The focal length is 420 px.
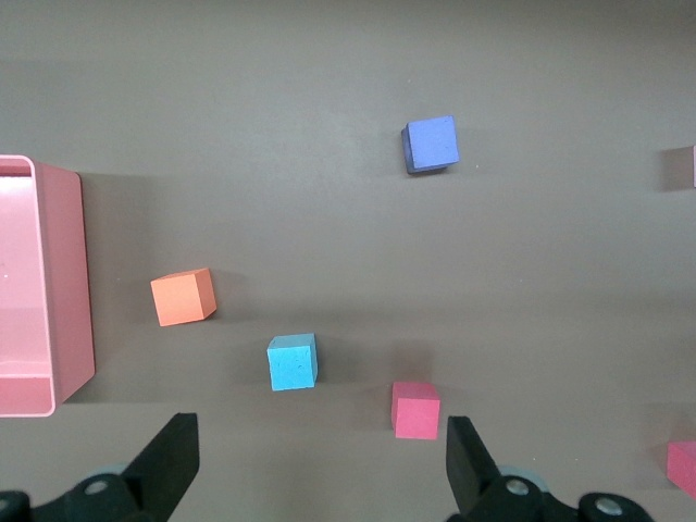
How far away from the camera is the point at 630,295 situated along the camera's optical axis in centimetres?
62.5

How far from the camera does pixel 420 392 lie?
60.2cm

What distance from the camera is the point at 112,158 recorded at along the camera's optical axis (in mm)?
587

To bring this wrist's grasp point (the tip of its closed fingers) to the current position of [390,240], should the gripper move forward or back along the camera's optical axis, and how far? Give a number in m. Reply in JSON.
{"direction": "forward", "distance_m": 0.444}

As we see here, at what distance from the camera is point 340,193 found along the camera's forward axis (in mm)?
599

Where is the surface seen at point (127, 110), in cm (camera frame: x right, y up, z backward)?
(-30.9, 21.5, -57.8)

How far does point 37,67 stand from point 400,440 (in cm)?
74.3

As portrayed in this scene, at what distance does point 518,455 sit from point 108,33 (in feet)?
2.81

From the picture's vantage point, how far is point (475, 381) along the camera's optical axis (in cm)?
63.9

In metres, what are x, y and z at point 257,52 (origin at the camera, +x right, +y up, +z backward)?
(-0.128, 0.291, -0.572)

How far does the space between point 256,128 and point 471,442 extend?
1.788 ft

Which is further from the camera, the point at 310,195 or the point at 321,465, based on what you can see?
the point at 321,465

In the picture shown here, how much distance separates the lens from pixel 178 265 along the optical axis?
609 millimetres

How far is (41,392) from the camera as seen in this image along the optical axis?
1.914 feet

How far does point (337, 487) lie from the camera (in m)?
0.66

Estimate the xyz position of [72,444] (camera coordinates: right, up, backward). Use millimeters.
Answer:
(-429, -275, -642)

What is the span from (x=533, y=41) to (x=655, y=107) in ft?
0.65

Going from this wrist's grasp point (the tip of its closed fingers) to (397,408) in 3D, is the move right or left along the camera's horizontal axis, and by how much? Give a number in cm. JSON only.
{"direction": "right", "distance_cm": 7.4}

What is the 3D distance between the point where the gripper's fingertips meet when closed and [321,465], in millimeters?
551

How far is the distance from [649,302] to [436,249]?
334 mm

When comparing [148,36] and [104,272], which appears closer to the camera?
[148,36]

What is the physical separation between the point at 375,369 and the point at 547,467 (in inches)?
12.56

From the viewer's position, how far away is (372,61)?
0.58 m

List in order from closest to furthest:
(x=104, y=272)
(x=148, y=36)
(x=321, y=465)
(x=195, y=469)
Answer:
(x=195, y=469) → (x=148, y=36) → (x=104, y=272) → (x=321, y=465)

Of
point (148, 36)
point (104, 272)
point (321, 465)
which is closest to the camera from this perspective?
point (148, 36)

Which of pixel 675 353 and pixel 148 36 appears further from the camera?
pixel 675 353

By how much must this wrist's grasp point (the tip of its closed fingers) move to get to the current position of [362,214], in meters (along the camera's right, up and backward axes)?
(0.026, 0.135, -0.439)
